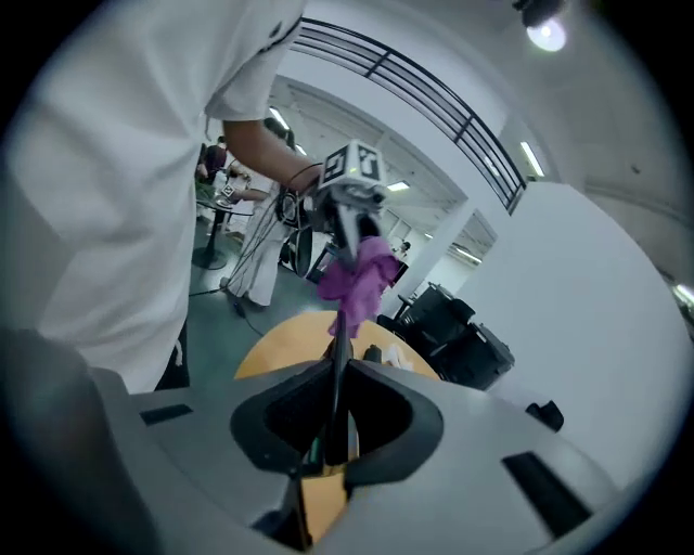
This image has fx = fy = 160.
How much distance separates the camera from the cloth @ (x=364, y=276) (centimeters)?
approx. 18.8 cm

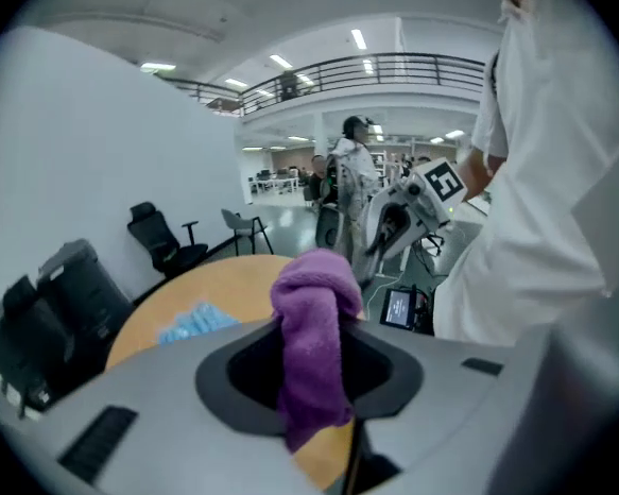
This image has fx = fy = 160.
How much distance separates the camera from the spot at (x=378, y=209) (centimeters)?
approx. 21.9 cm

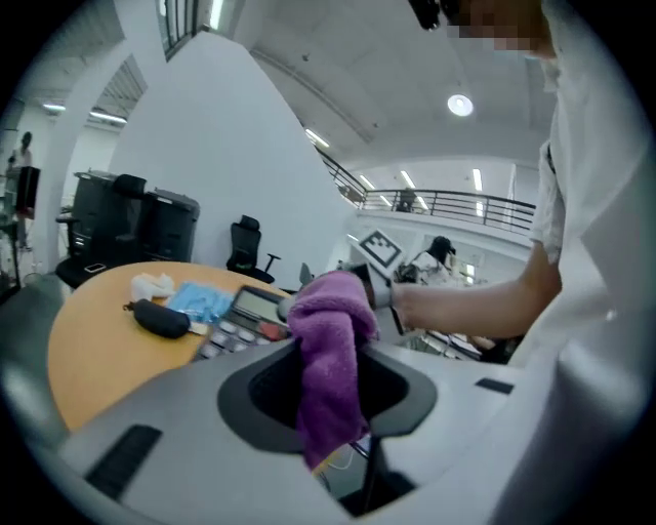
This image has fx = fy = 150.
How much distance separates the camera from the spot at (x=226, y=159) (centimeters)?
approx. 164.0 cm

